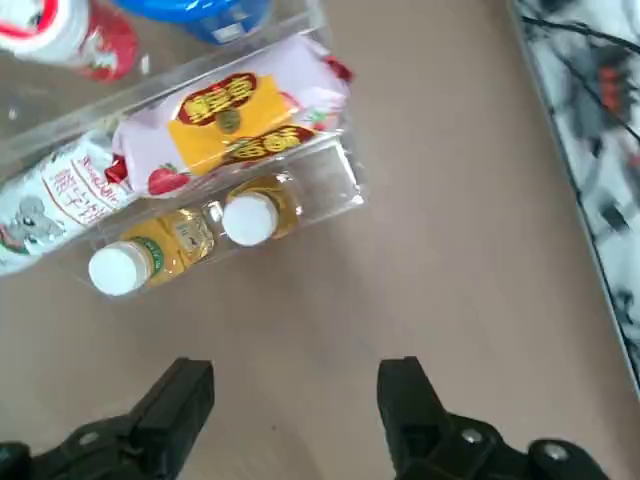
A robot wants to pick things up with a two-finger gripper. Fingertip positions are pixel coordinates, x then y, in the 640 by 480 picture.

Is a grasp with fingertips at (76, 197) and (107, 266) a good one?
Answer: No

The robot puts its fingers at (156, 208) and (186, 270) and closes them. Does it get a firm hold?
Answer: No

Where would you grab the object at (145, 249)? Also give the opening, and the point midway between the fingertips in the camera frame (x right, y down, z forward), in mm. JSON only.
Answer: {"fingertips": [[117, 231], [154, 288]], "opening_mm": 57, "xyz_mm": [-158, 14, 325]}

